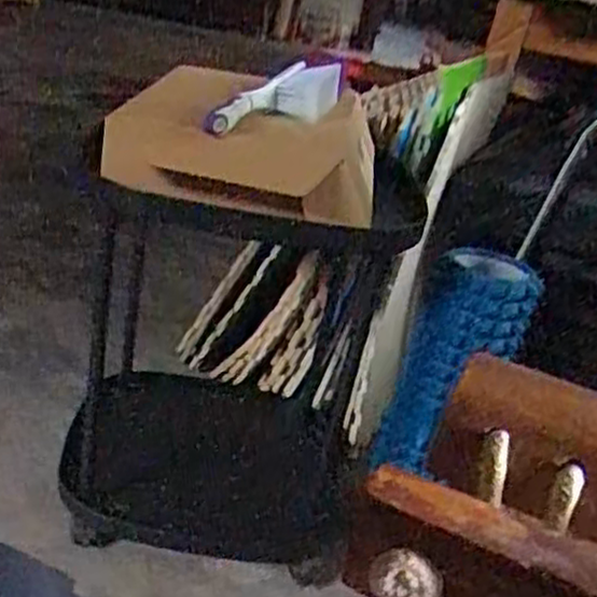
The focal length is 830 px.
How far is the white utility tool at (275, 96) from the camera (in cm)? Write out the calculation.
Edges: (208, 115), (338, 96)
Actual size across the view ≈ 14.1 cm
Size in pixels = √((338 - 208)² + (115 - 96)²) = 131 px
Depth = focal length × actual size / size in pixels = 830 × 14.1 / 131 = 89.3 cm
